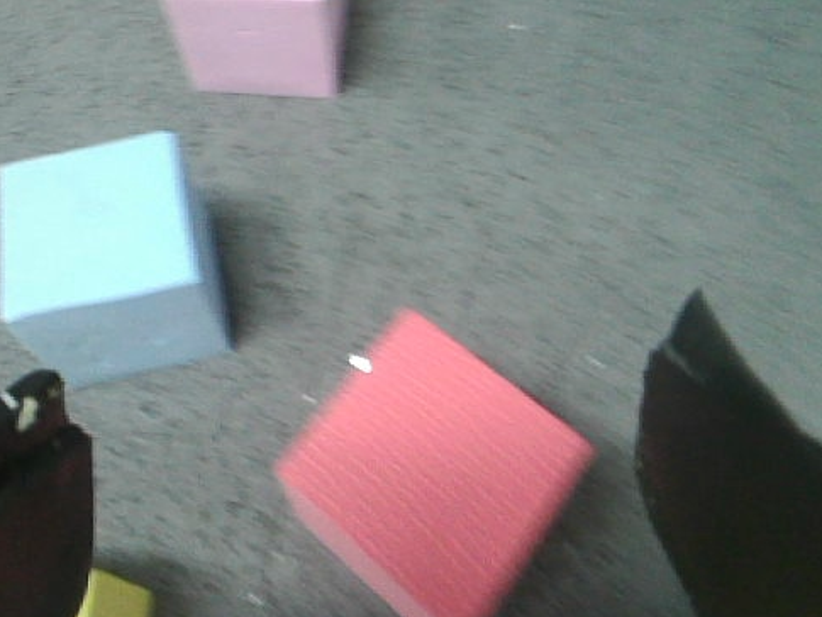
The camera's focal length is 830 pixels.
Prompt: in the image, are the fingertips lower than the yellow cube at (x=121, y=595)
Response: No.

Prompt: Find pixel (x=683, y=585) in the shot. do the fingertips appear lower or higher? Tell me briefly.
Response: The fingertips are higher in the shot.

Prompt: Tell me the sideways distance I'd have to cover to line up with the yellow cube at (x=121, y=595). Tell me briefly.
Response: Estimate: 0.064 metres left.

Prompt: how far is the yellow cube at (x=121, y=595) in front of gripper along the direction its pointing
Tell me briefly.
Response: Close to 0.080 metres.

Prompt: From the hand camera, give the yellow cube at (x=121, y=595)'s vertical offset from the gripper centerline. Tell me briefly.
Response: A correction of 0.114 metres down.

